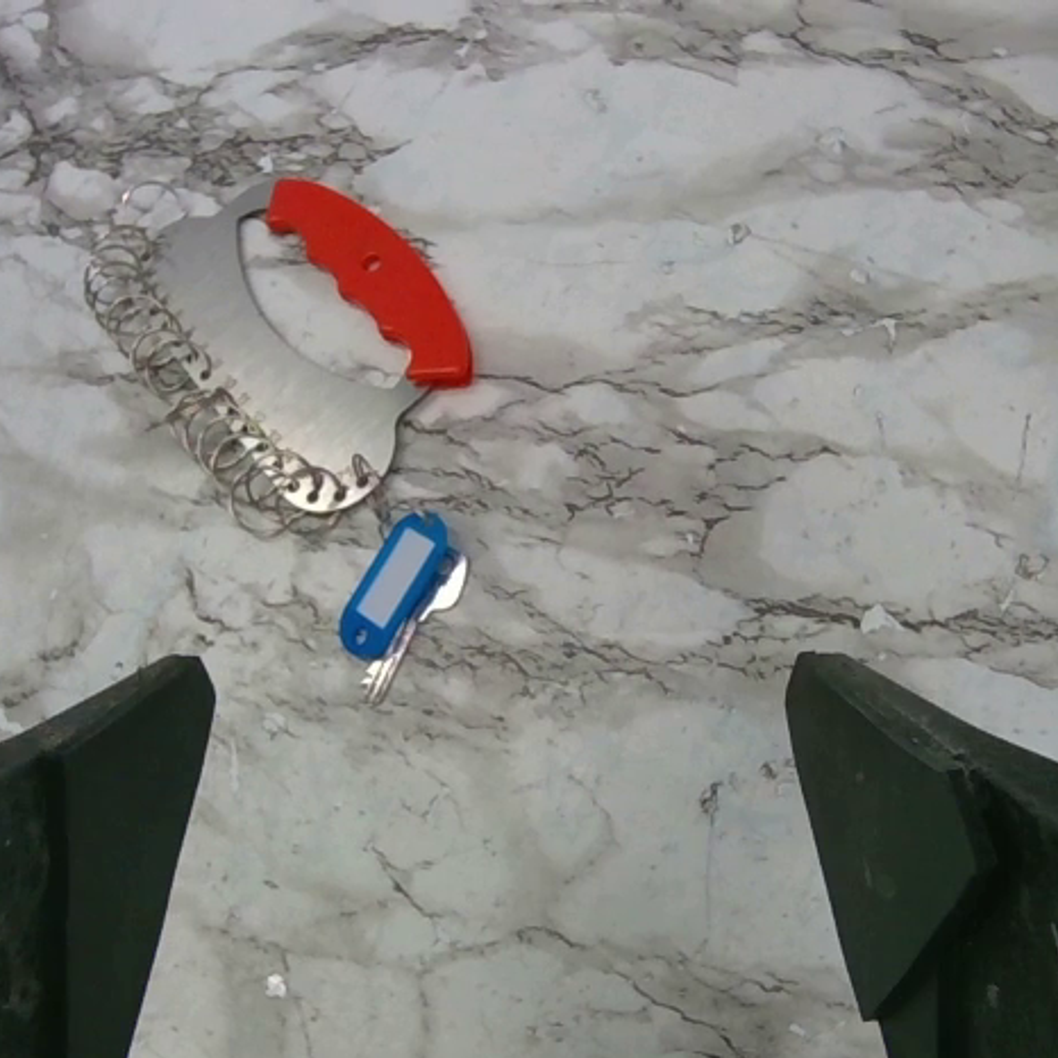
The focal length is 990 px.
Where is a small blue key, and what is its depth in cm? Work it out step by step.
Location: (414, 555)
Edges: (353, 655), (438, 518)
Apparent size = √((438 − 353)² + (655 − 518)²) = 161 px
Real size ≈ 4.8 cm
Depth = focal length × real size / apparent size = 990 × 4.8 / 161 = 29.5 cm
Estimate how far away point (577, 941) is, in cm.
25.8
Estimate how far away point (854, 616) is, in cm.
26.8
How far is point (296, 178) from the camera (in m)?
0.369
